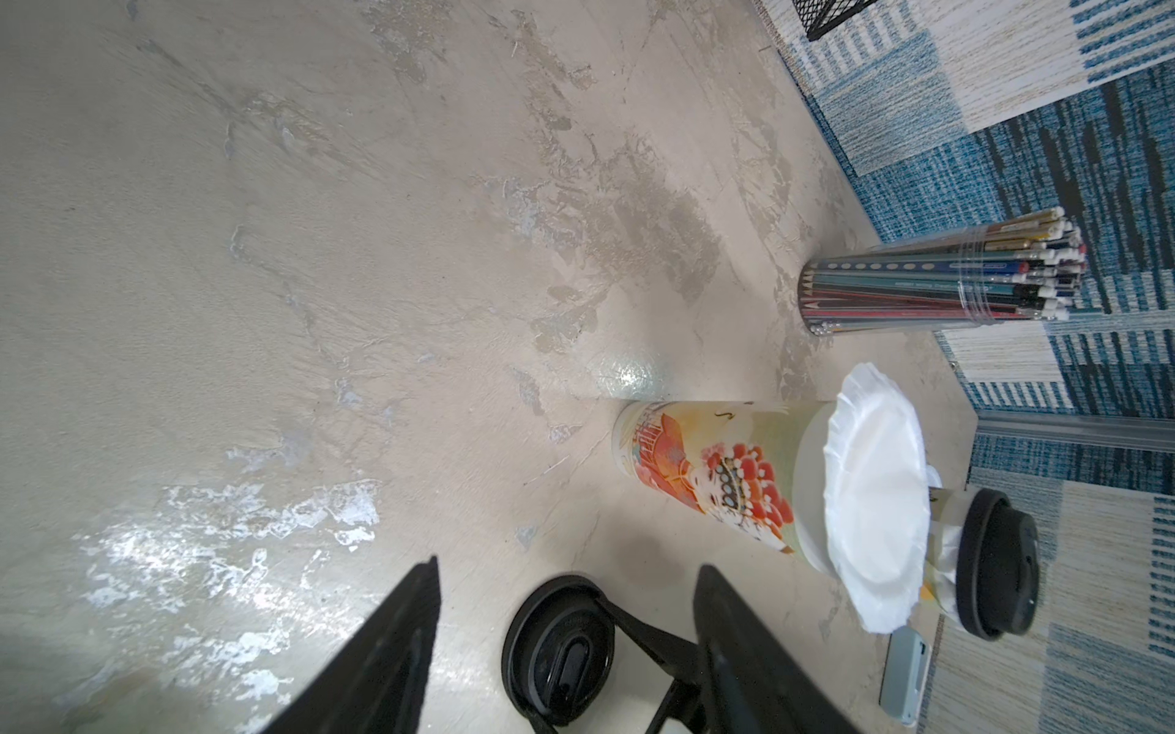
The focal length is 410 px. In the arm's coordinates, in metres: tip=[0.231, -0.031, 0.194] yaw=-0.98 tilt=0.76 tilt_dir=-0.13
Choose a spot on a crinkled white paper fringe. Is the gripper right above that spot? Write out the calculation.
Crinkled white paper fringe: pixel (878, 502)
Where the gripper would land: (409, 466)
Gap right in the image ≈ 0.171 m
Gap up in the image ≈ -0.007 m
Image right, in the arm's axes = (cos(yaw), sin(yaw)) = (cos(-0.98), sin(-0.98)) = (0.557, -0.830)
Image up, in the arm's axes = (-sin(yaw), cos(yaw)) = (0.830, 0.557)
Move = gap right × image right + gap up × image up = 0.171 × (0.557, -0.830) + (-0.007) × (0.830, 0.557) = (0.089, -0.146) m
Goal = tip + move = (0.231, -0.031) + (0.089, -0.146) = (0.320, -0.177) m
Length of the move = √(0.089² + (-0.146)²) = 0.171 m
Lined up (within 0.02 m)? 0.171 ≥ 0.02, so no
